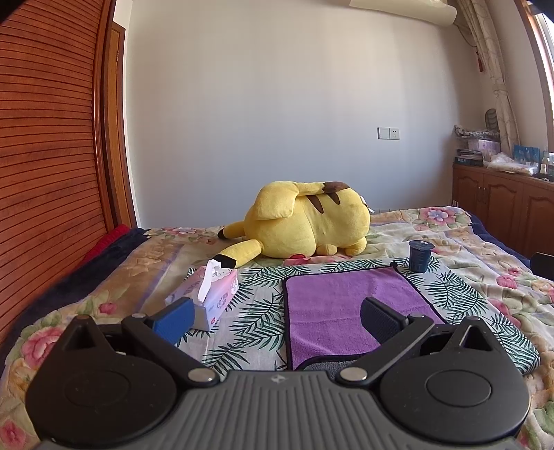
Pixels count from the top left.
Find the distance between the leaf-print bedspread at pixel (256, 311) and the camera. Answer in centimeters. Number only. 48.5
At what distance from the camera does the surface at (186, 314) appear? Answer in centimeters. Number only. 12.6
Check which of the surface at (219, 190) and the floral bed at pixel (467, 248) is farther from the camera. surface at (219, 190)
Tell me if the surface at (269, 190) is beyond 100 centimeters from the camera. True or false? false
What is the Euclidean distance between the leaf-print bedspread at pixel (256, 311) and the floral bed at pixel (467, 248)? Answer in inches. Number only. 28.8
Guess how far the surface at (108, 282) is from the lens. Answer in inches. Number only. 22.0
